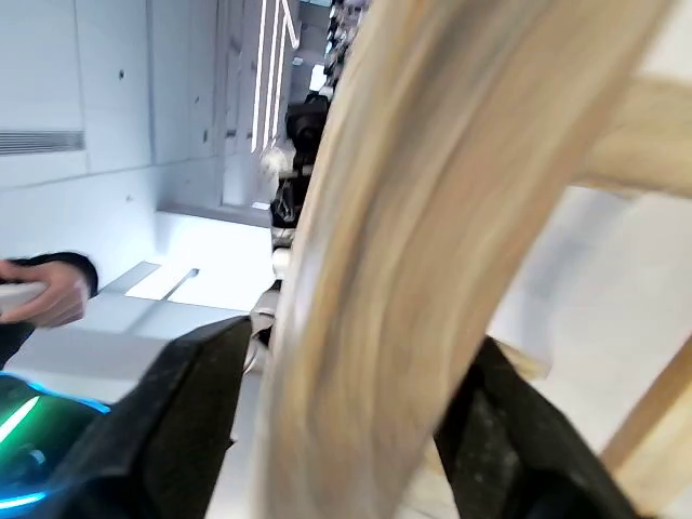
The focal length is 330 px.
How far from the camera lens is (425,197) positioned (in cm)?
6.1

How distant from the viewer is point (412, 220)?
0.062m

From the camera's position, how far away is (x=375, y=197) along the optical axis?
0.207ft

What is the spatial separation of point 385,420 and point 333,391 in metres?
0.012

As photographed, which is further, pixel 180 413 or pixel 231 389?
pixel 231 389

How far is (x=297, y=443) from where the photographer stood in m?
0.071

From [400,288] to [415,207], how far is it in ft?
0.051

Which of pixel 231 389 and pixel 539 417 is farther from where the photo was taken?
pixel 231 389

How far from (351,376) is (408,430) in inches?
0.63

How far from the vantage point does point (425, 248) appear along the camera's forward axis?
62 millimetres

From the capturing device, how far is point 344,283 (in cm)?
6.5

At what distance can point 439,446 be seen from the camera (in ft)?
0.248

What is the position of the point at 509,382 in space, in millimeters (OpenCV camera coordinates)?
(32, 19, 62)

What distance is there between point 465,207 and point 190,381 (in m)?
0.063

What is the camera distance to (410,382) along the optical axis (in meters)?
0.065

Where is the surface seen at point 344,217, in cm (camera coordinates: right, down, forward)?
(0.0, -1.3, 6.5)

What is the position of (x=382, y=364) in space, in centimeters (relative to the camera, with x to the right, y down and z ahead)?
(0.8, 1.6, 6.5)

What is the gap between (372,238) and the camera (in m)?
0.064

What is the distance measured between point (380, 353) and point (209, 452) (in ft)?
0.149
